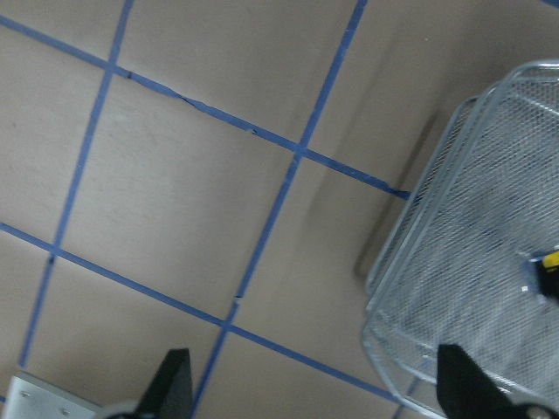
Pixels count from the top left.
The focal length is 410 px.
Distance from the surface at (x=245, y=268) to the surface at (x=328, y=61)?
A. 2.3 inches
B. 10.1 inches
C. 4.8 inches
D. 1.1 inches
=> B.
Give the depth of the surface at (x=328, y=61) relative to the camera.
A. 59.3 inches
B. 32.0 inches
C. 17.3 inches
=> C.
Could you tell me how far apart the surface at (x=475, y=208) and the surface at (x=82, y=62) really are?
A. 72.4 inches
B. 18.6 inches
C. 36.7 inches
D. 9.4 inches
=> B.
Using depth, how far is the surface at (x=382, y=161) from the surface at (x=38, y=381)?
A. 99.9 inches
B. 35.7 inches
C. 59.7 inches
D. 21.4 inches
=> D.
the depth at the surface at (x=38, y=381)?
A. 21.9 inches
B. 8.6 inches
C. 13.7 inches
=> A.
